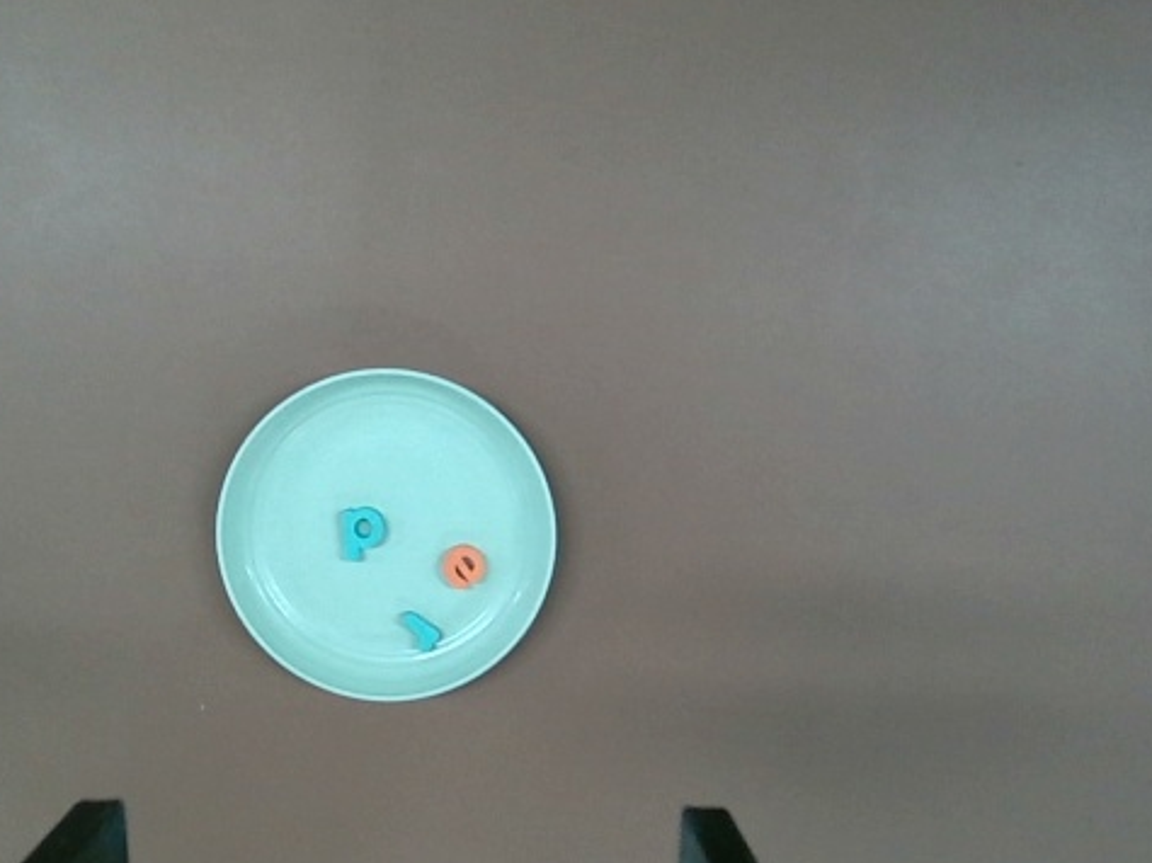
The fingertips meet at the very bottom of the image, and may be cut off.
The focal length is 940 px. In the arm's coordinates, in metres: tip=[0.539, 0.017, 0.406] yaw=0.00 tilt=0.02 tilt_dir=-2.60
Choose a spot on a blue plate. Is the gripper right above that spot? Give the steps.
Blue plate: pixel (362, 602)
Spot straight below the gripper: (463, 499)
Gap right in the image ≈ -0.063 m
Gap up in the image ≈ -0.064 m
Image right, in the arm's axes = (cos(yaw), sin(yaw)) = (cos(0.00), sin(0.00)) = (1.000, 0.000)
Image up, in the arm's axes = (-sin(yaw), cos(yaw)) = (0.000, 1.000)
Move = gap right × image right + gap up × image up = -0.063 × (1.000, 0.000) + (-0.064) × (0.000, 1.000) = (-0.063, -0.064) m
Target = tip + move = (0.539, 0.017) + (-0.063, -0.064) = (0.476, -0.047) m
Length of the move = √((-0.063)² + (-0.064)²) = 0.090 m
Lined up (within 0.02 m)? 0.090 ≥ 0.02, so no
